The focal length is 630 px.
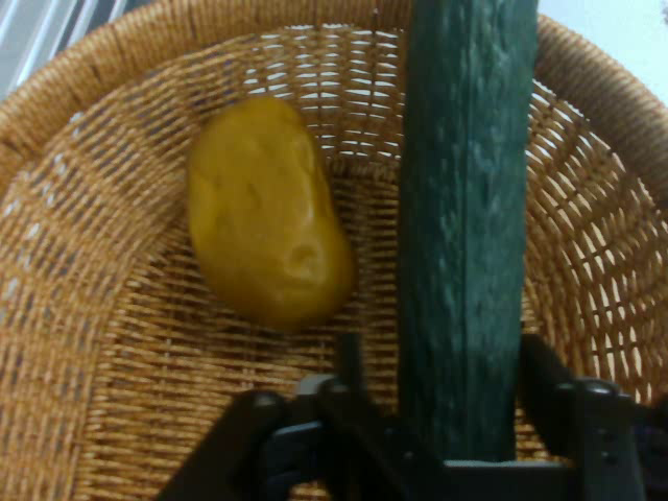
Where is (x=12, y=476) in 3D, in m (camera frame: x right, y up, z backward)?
(-0.115, -0.081, -0.228)

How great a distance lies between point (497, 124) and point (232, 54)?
0.459 ft

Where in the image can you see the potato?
[267, 214]

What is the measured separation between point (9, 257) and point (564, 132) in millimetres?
209

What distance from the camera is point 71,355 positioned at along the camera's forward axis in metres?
0.257

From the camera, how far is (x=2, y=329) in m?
0.236

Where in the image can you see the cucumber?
[463, 208]

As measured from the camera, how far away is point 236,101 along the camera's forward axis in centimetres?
26.8

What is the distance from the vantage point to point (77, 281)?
26.2 centimetres

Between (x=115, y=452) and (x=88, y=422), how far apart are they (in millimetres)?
17

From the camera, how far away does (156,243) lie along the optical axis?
0.276 metres

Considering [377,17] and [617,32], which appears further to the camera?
[617,32]

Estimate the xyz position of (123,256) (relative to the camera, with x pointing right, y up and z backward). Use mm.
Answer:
(-90, -3, -270)

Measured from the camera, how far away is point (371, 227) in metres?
0.275

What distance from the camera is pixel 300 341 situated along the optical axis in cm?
25.8

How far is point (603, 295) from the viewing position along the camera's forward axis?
23.0cm

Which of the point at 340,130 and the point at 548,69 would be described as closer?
the point at 548,69

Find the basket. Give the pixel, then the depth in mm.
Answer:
[84,229], 263 mm
